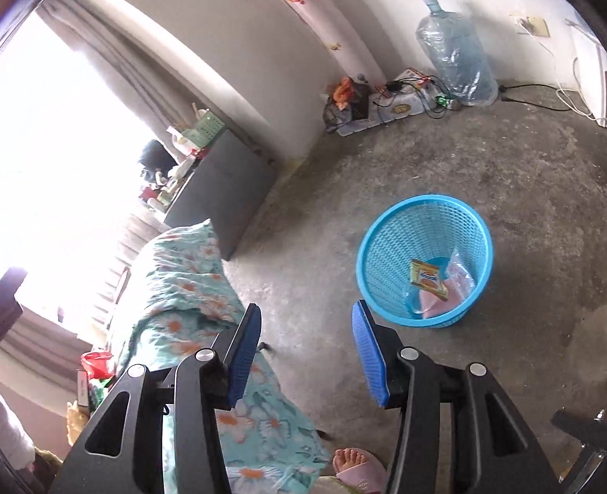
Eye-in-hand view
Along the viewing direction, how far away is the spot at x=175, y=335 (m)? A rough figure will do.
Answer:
It's 0.28 m away.
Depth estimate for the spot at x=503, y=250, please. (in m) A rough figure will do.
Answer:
0.45 m from the camera.
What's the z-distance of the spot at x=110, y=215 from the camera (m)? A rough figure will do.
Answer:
That's 1.77 m.
